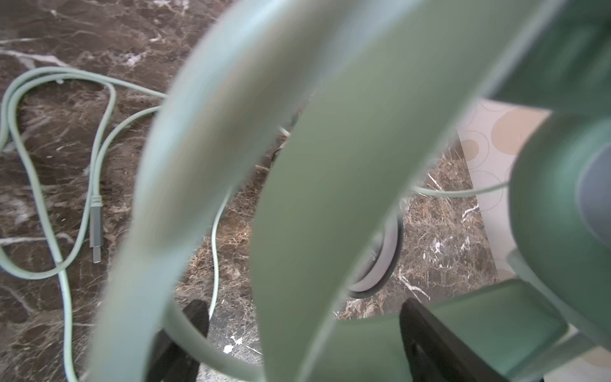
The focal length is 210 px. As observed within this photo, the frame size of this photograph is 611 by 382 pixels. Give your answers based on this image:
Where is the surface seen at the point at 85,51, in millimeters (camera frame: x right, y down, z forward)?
(-227, -136, 223)

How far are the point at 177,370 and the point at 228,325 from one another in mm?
174

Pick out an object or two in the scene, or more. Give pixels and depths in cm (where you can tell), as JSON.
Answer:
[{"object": "USB plug", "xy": [95, 228], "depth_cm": 19.6}, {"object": "pale green cable", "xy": [95, 138]}, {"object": "blurred green headband", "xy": [330, 198]}]

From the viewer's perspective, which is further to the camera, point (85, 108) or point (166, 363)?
point (85, 108)

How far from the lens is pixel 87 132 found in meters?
0.208

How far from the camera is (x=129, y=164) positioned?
21.9cm

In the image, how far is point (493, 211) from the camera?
0.565 metres

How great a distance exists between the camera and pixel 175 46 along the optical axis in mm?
268

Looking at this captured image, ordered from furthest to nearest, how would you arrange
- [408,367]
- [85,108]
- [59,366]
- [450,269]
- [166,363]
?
[450,269], [85,108], [59,366], [408,367], [166,363]

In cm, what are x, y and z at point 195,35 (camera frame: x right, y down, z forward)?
(-14.2, -19.3, 28.4)

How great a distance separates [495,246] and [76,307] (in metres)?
0.779

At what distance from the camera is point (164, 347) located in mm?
68

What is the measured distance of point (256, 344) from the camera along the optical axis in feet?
0.771

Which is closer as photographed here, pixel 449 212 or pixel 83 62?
pixel 83 62

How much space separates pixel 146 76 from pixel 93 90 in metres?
0.051

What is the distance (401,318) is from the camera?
3.62 inches

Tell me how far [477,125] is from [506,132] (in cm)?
6.7

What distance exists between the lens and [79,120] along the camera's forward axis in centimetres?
20.8
